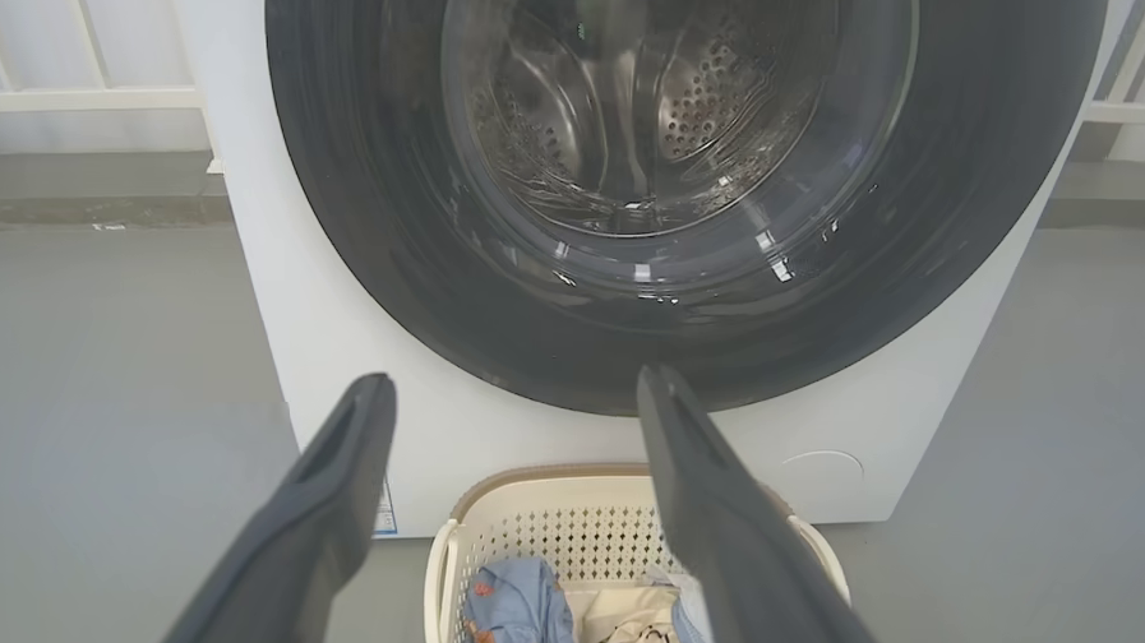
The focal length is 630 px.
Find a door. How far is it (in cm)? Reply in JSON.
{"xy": [356, 163], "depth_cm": 38.1}
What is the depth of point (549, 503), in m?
0.55
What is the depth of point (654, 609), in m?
0.52
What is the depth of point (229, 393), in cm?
80.2
